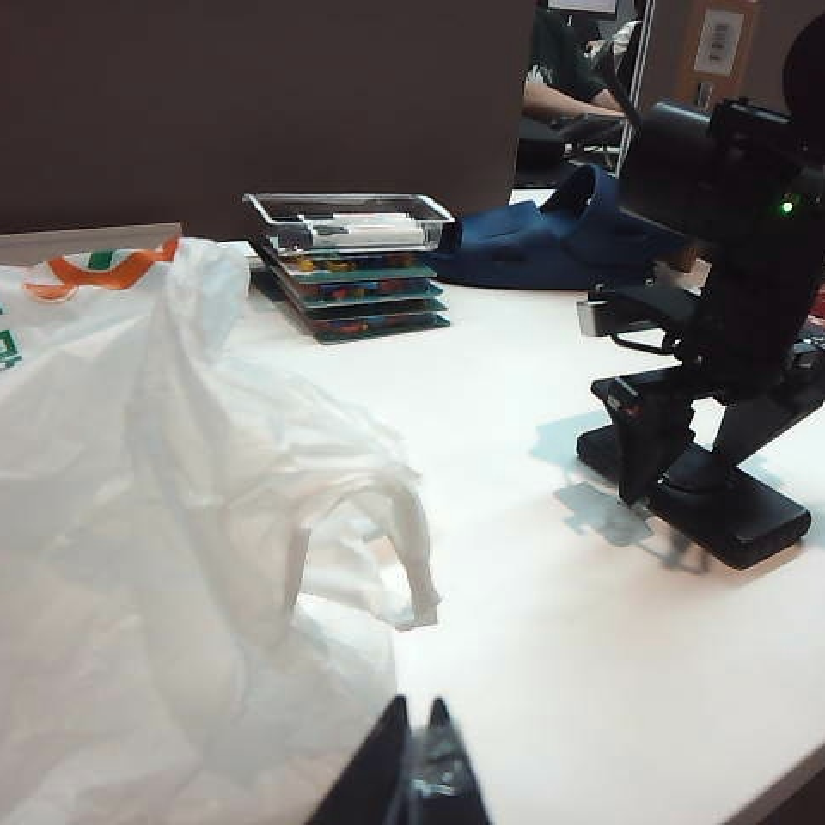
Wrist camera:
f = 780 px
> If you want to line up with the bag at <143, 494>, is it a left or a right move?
Left for the bag at <143, 494>.
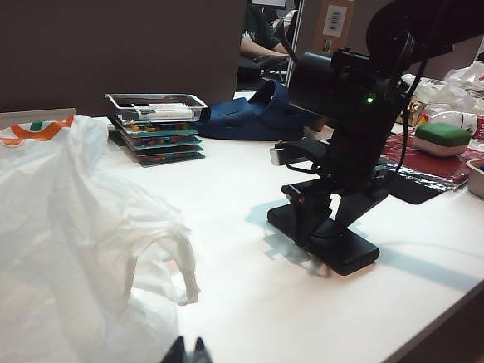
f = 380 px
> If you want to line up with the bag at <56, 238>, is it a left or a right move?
Left for the bag at <56, 238>.
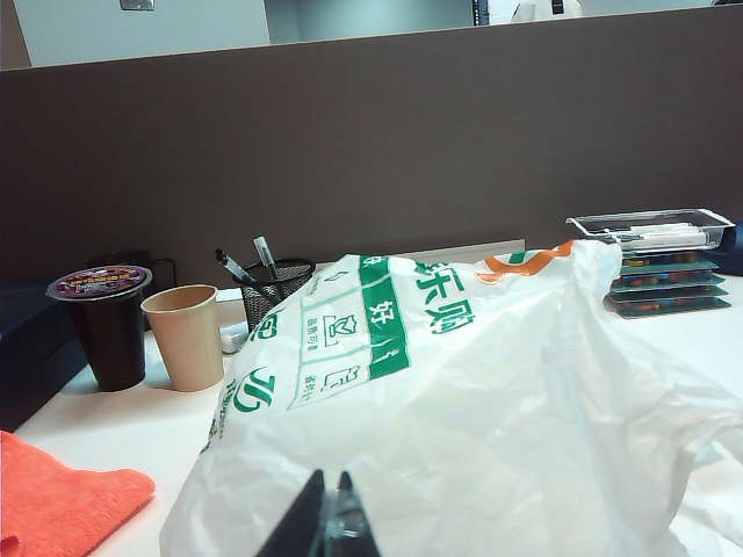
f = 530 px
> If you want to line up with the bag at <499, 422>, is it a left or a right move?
Right for the bag at <499, 422>.
